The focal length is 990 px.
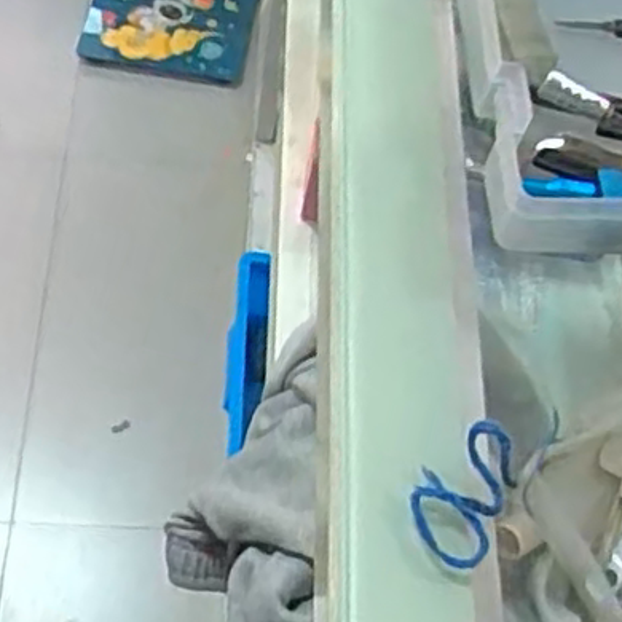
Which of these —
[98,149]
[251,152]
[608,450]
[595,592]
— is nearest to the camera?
[595,592]

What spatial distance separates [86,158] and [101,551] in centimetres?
68.5

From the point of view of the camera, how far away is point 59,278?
1.860 metres

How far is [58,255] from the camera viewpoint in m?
1.842

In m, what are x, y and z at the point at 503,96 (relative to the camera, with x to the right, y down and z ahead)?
(0.084, -0.095, 0.444)

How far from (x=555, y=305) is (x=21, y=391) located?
1365 mm

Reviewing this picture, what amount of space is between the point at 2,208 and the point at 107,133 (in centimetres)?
28.9

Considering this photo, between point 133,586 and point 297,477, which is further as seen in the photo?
point 133,586

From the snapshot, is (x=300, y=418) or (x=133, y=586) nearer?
(x=300, y=418)

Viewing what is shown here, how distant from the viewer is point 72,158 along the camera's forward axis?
5.725ft

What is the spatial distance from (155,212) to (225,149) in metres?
0.197

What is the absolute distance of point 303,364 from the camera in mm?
633

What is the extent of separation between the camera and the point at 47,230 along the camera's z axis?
183.7 cm

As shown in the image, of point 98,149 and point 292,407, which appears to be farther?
point 98,149

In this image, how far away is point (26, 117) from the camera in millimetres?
1781

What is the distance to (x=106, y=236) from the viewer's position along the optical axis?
1.802 m

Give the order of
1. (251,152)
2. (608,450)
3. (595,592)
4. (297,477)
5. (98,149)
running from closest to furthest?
1. (595,592)
2. (608,450)
3. (297,477)
4. (251,152)
5. (98,149)

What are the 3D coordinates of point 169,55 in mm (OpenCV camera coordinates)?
(-235, -425, 1628)

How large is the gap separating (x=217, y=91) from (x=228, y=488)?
106.1cm

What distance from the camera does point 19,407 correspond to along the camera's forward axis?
1.902 meters

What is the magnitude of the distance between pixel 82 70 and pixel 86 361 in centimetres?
55.5

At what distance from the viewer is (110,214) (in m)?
1.777

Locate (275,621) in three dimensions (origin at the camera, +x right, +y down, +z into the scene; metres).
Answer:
(-0.021, 0.177, 0.565)
